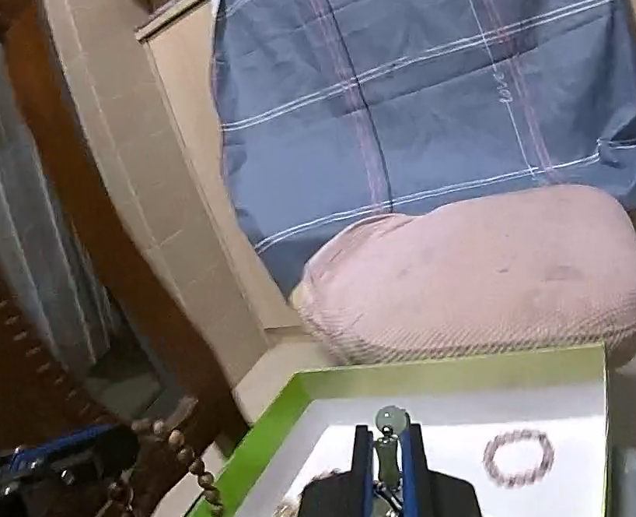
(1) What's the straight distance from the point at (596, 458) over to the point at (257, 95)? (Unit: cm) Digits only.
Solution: 101.9
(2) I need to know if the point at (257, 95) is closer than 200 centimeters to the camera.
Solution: yes
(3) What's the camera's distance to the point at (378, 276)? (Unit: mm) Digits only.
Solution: 538
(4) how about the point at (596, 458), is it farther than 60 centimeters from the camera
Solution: no
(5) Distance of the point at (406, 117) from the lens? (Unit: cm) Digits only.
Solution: 96.4
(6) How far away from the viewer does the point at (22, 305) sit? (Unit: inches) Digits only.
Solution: 12.2
